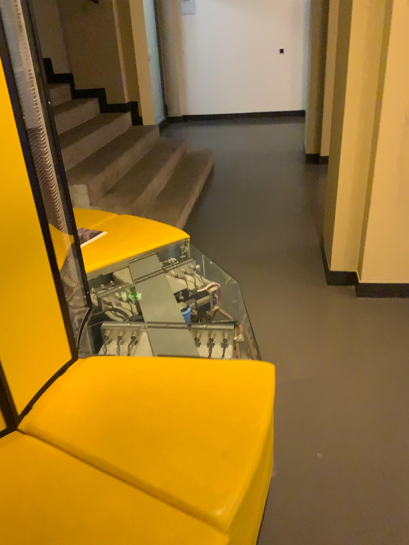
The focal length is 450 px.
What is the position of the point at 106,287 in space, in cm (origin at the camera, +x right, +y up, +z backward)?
(-40, -9, -186)

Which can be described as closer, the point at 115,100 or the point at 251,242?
the point at 251,242

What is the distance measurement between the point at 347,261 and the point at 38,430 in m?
1.94

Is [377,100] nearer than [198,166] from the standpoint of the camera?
Yes

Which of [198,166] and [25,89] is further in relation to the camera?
[198,166]

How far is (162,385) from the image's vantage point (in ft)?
4.00

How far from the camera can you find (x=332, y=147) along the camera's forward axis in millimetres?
2373

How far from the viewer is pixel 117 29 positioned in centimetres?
454

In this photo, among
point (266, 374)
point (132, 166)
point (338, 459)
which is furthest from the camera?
point (132, 166)

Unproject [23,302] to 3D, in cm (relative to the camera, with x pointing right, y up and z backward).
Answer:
(-45, -9, -114)

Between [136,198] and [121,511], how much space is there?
2839 mm

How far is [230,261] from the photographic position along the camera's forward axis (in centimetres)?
297

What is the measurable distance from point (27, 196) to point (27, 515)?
0.70 meters

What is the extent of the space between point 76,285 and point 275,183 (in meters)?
3.16

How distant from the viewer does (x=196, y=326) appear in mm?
1541

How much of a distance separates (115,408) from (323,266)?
6.03ft

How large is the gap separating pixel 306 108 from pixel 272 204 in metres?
1.63

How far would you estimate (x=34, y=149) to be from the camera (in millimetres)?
1155

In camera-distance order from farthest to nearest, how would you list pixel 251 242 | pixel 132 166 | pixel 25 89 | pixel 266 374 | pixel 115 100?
1. pixel 115 100
2. pixel 132 166
3. pixel 251 242
4. pixel 266 374
5. pixel 25 89

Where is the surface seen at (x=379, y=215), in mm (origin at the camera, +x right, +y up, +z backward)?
(873, 257, -2256)

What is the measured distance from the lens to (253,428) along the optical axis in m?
1.08

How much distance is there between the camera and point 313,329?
225cm

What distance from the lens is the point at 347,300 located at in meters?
2.48
